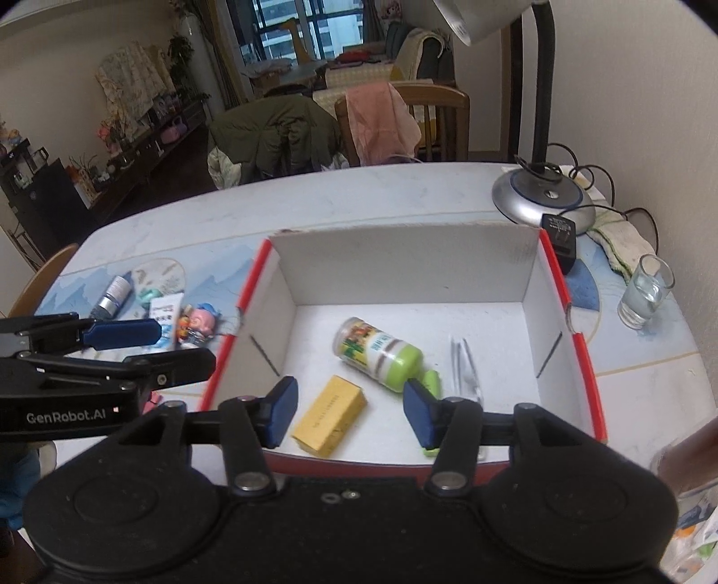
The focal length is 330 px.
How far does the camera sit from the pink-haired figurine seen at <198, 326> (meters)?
0.381 m
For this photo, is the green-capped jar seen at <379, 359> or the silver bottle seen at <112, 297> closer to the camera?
The green-capped jar
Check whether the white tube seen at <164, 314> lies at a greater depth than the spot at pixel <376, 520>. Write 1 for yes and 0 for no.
1
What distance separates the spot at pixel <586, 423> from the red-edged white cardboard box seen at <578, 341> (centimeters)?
6.0 cm
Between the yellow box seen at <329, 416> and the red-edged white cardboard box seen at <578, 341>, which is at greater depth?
The yellow box
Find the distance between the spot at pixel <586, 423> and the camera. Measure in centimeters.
17.5 cm
